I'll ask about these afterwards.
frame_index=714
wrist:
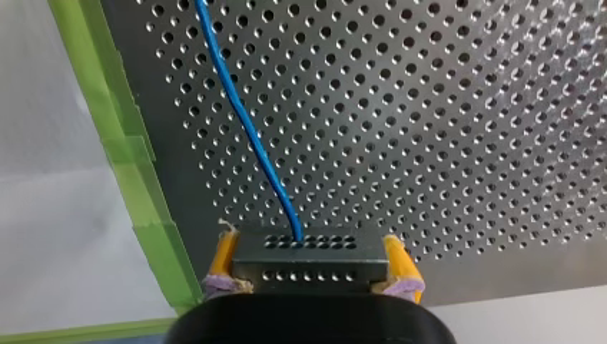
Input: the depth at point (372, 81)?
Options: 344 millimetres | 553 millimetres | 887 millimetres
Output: 344 millimetres
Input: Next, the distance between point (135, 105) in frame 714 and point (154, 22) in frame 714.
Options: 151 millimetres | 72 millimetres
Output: 72 millimetres
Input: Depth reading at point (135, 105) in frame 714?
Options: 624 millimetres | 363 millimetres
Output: 363 millimetres
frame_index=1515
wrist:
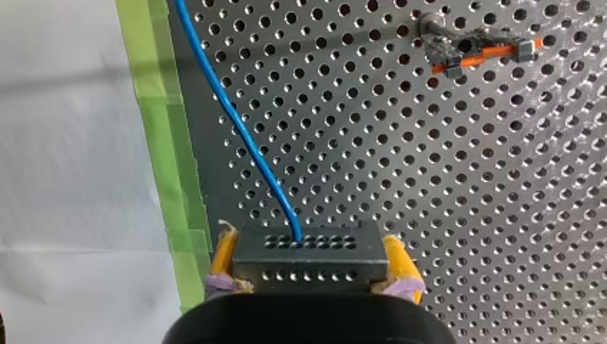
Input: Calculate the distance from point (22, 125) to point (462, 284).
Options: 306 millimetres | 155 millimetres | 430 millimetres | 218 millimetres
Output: 430 millimetres
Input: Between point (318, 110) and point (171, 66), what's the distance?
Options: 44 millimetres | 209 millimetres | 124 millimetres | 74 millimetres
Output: 124 millimetres
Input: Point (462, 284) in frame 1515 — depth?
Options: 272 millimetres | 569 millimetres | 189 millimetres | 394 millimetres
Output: 394 millimetres
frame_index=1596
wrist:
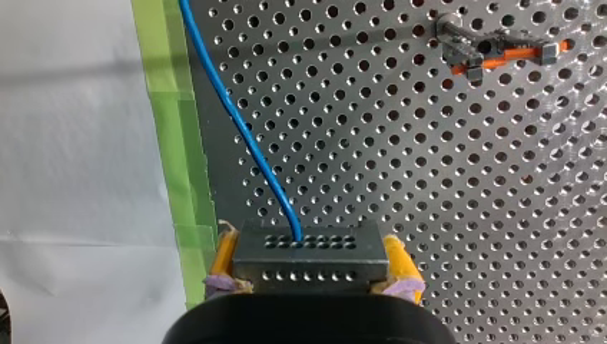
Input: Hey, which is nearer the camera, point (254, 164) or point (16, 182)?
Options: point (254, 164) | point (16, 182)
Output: point (254, 164)
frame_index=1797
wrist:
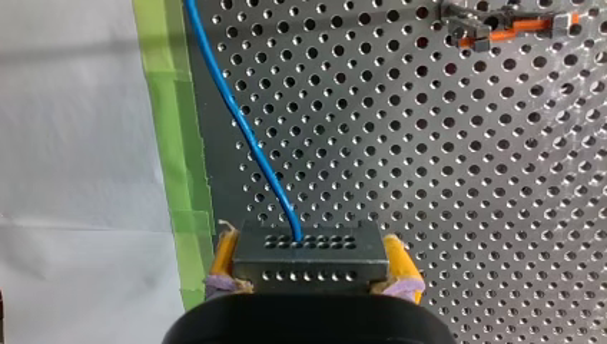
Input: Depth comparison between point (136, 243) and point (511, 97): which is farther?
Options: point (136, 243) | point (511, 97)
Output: point (136, 243)
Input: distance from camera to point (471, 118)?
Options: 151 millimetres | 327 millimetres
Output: 327 millimetres
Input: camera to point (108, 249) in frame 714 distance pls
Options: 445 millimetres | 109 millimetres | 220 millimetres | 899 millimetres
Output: 445 millimetres
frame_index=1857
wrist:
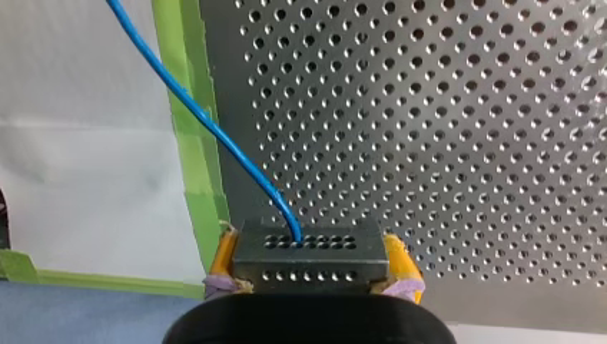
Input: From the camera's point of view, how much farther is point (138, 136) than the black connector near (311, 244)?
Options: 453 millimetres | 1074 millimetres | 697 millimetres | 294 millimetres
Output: 294 millimetres
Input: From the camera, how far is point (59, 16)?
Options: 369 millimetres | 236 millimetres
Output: 369 millimetres
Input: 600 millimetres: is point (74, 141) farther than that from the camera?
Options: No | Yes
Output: No
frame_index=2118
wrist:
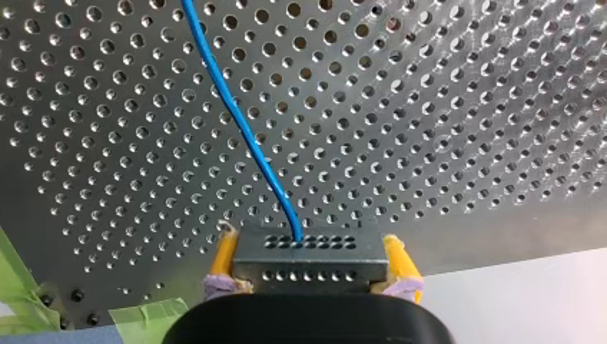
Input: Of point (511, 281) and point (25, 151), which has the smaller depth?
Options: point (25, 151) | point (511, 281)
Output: point (25, 151)
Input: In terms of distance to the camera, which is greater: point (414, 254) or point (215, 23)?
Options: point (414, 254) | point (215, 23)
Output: point (414, 254)
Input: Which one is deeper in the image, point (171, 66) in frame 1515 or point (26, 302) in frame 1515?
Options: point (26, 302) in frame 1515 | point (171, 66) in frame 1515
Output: point (26, 302) in frame 1515
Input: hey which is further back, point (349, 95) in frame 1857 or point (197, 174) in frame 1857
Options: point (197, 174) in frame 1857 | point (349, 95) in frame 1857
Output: point (197, 174) in frame 1857
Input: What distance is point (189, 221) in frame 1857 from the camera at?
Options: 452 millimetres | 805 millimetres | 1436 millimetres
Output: 452 millimetres
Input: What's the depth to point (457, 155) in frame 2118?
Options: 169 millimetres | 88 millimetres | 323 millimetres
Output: 323 millimetres
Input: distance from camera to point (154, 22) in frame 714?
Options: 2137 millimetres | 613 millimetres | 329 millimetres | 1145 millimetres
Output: 329 millimetres
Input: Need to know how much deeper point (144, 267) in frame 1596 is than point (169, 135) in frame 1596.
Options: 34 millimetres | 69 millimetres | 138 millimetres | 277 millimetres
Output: 69 millimetres
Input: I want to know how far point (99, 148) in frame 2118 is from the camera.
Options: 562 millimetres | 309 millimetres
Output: 309 millimetres
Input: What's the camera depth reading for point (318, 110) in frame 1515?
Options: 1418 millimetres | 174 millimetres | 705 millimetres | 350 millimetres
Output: 350 millimetres
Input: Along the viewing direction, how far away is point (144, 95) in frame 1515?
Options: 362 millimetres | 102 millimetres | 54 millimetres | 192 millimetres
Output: 362 millimetres
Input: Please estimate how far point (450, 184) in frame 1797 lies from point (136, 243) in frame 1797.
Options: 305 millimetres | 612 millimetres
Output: 305 millimetres
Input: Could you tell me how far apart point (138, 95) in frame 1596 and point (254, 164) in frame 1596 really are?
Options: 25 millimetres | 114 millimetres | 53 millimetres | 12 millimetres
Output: 114 millimetres
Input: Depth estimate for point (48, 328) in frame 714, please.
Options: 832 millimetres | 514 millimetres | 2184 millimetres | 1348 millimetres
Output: 514 millimetres
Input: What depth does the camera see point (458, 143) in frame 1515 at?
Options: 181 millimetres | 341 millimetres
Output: 341 millimetres
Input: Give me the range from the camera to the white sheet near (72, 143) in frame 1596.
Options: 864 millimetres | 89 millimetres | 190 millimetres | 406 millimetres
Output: 406 millimetres
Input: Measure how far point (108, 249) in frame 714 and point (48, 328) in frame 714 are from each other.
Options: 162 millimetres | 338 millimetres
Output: 162 millimetres
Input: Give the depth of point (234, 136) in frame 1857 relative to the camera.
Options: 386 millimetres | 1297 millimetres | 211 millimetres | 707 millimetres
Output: 386 millimetres
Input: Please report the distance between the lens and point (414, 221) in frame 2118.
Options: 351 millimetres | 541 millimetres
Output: 351 millimetres
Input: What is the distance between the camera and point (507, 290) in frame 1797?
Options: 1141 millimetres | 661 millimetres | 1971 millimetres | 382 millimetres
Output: 382 millimetres
